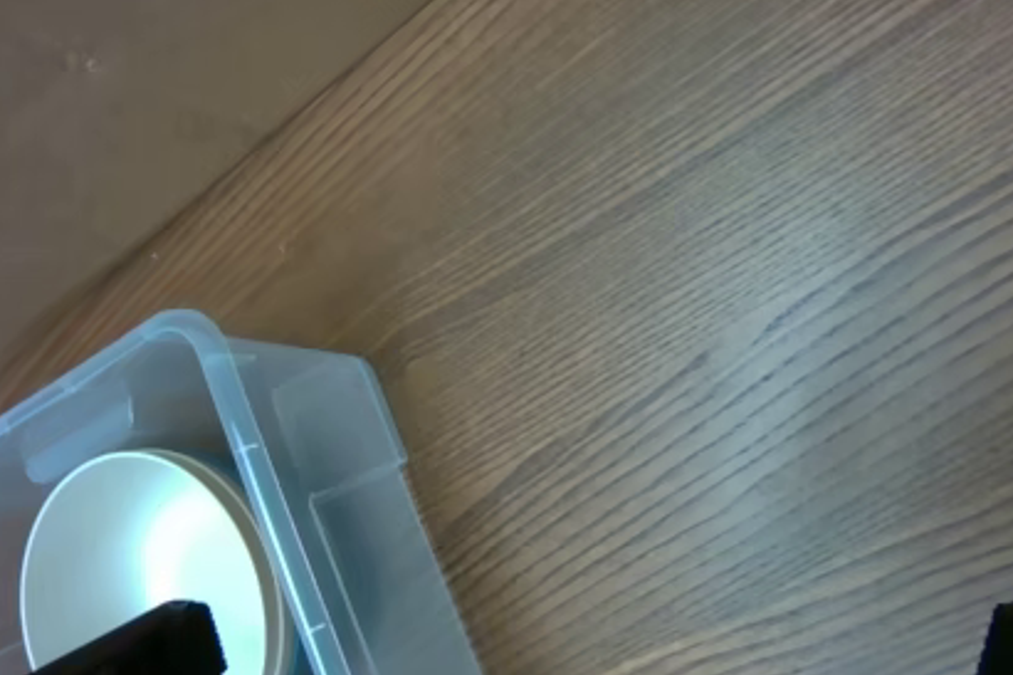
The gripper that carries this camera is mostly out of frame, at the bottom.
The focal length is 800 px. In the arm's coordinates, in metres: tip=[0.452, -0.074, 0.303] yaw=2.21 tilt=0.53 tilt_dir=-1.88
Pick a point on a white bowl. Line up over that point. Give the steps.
White bowl: pixel (142, 535)
Going straight down, the gripper lands at: (799, 425)
Error right in the picture ≈ -0.347 m
Error up in the picture ≈ -0.068 m
Picture right, in the arm's axes = (cos(yaw), sin(yaw)) = (cos(2.21), sin(2.21)) = (-0.597, 0.803)
Picture up, in the arm's axes = (-sin(yaw), cos(yaw)) = (-0.803, -0.597)
Move = error right × picture right + error up × picture up = -0.347 × (-0.597, 0.803) + (-0.068) × (-0.803, -0.597) = (0.262, -0.238) m
New position = tip + move = (0.452, -0.074) + (0.262, -0.238) = (0.714, -0.312) m
Distance to move = √(0.262² + (-0.238)²) = 0.354 m
Lined up to begin with (within 0.02 m)? 0.354 ≥ 0.02, so no
